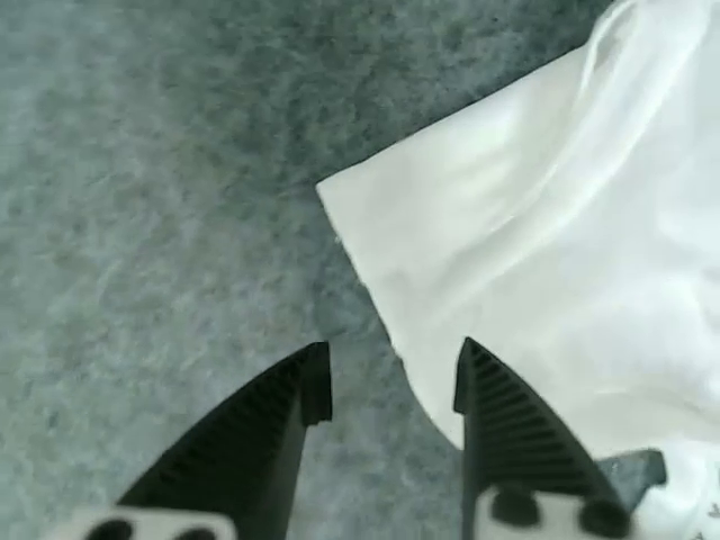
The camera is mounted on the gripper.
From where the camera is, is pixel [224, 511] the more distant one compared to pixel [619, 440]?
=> No
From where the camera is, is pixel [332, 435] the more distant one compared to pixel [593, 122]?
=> Yes
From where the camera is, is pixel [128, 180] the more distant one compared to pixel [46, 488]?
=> No
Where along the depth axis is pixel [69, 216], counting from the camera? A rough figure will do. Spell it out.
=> One hundred eighty-one millimetres
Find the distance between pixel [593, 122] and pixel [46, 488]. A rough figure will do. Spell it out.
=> Two hundred forty-four millimetres
